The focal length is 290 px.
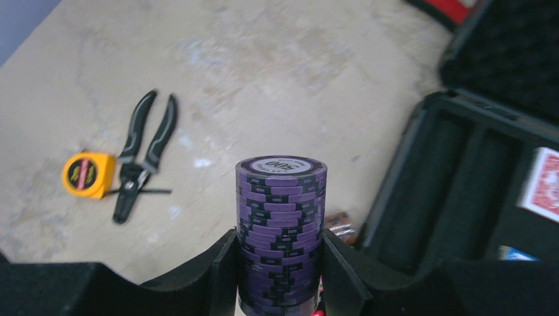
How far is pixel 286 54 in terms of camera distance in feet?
1.244

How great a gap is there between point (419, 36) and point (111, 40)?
422 mm

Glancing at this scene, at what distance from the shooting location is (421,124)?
30.1cm

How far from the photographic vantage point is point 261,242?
108 mm

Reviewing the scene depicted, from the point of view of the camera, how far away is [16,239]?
1.205 ft

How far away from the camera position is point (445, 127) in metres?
0.320

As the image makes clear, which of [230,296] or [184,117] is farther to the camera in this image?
[184,117]

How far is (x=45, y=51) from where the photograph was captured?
0.406m

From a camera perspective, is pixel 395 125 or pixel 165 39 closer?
pixel 395 125

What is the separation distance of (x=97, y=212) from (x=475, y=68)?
1.561 ft

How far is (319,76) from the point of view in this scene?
1.219 feet

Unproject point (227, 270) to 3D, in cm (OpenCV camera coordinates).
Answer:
(-1.7, 3.3, 8.6)

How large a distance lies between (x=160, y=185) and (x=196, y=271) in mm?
312

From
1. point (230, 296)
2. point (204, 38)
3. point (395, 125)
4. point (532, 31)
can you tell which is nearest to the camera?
point (230, 296)

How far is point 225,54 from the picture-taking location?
38.5cm

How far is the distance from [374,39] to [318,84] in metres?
0.095

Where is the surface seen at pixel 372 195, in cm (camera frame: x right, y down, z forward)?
(10.5, 4.1, 34.4)
